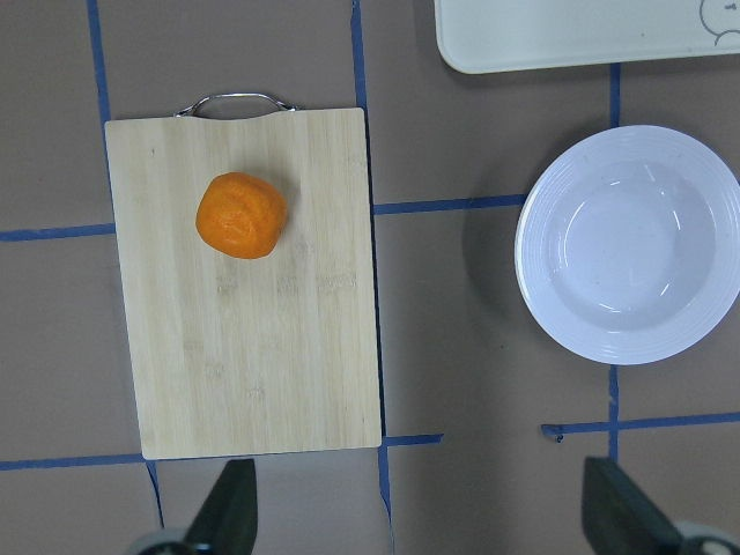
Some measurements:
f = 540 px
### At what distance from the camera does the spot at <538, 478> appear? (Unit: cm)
56.2 centimeters.

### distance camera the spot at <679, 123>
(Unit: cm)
51.4 centimeters.

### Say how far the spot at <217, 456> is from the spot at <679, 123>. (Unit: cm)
55.9 centimeters.

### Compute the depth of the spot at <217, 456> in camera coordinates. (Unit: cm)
54.2 centimeters.

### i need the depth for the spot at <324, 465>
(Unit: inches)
21.9 inches.

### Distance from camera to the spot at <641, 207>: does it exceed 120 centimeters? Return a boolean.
False

